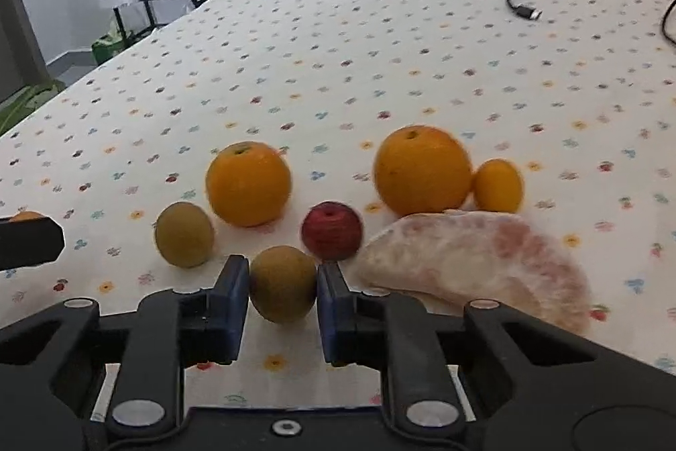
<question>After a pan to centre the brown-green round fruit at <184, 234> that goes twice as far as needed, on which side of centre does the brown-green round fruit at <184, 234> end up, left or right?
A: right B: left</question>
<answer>A</answer>
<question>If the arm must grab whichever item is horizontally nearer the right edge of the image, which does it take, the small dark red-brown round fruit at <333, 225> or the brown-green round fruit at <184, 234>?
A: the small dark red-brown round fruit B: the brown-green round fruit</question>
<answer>A</answer>
